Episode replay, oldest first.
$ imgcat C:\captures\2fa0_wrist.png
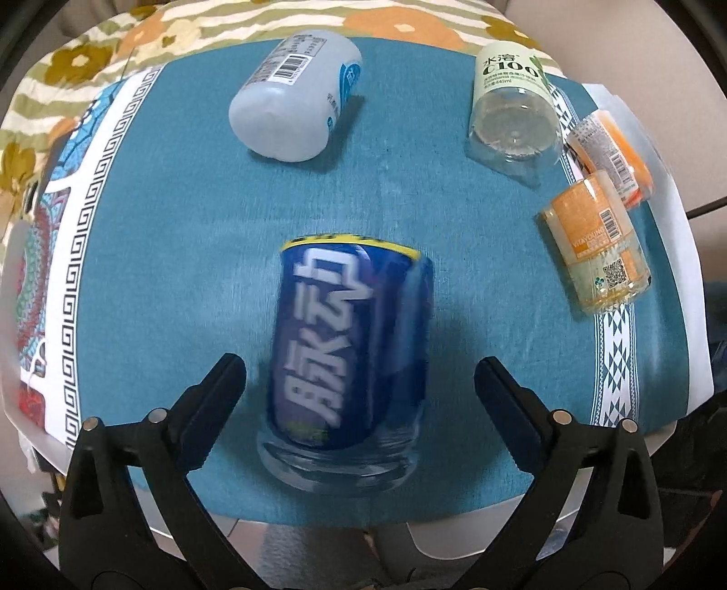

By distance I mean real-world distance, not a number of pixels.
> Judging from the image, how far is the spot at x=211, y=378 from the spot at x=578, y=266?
Looks like 19.7 centimeters.
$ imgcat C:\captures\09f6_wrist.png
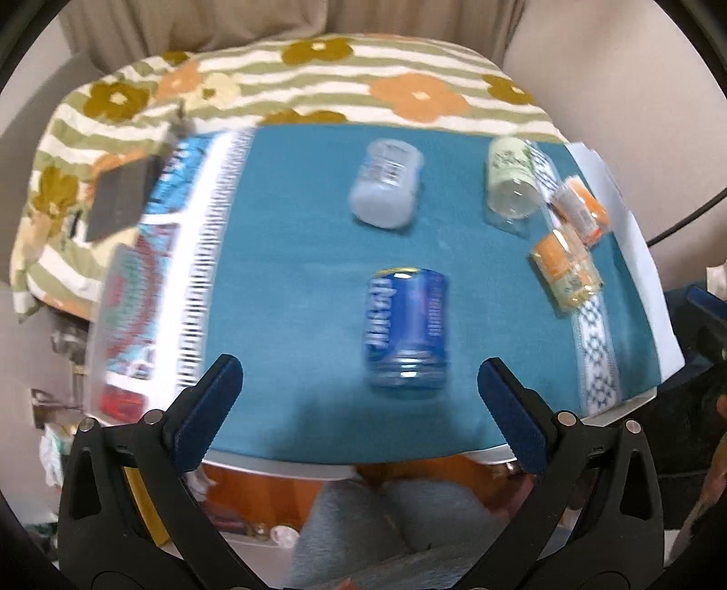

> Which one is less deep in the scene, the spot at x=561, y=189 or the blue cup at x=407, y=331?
The blue cup at x=407, y=331 is nearer.
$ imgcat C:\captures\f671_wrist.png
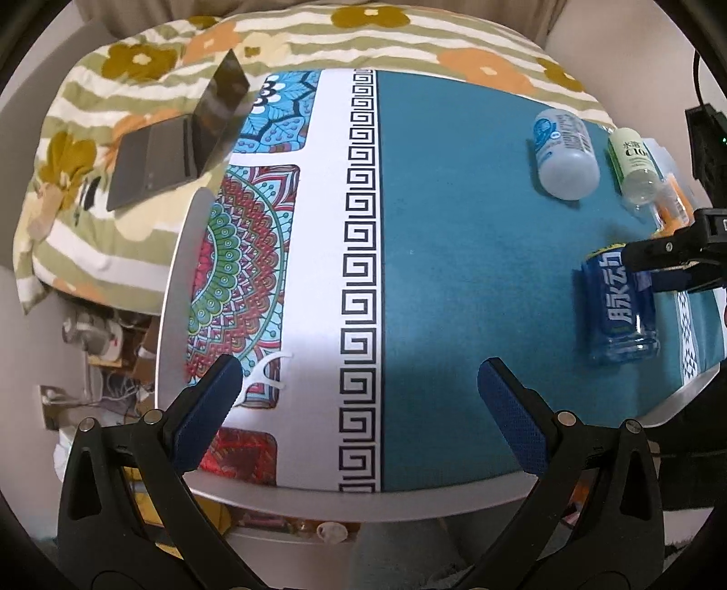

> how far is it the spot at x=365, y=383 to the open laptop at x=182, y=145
roughly 61.7 centimeters
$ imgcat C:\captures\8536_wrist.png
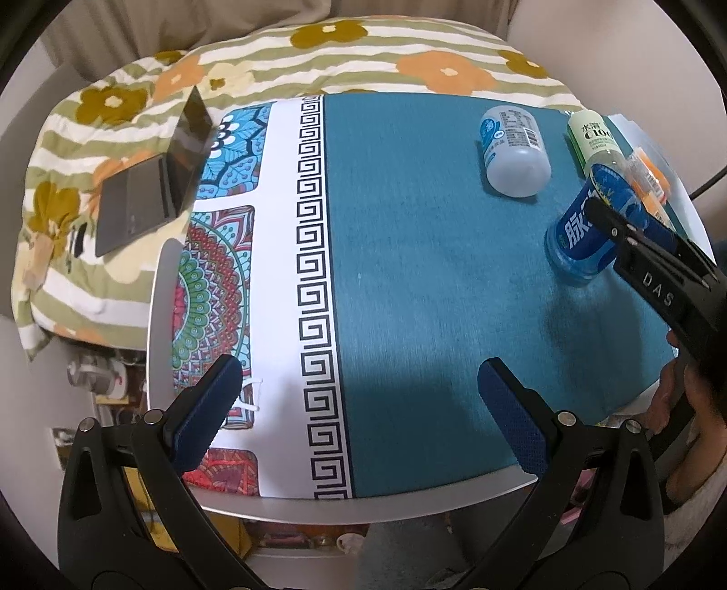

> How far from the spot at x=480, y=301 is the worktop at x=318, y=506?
roughly 18.5 centimeters
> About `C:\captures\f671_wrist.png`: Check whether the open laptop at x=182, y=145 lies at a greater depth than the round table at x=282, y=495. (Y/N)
Y
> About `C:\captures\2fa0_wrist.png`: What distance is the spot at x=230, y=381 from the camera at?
I'd estimate 9.1 centimeters.
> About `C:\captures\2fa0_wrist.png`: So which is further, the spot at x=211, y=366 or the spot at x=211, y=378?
That would be the spot at x=211, y=366.
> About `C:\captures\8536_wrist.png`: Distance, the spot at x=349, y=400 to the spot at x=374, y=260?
Approximately 10.3 centimeters.
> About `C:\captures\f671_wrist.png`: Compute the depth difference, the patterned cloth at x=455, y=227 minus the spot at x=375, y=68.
I'd say -34.8 centimeters.
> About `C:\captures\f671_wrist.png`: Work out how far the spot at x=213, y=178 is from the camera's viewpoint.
About 43.5 centimeters from the camera.
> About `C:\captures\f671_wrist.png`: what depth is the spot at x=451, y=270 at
18.7 centimeters or so.
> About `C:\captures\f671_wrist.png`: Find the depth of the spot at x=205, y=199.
I'd say 17.1 centimeters.
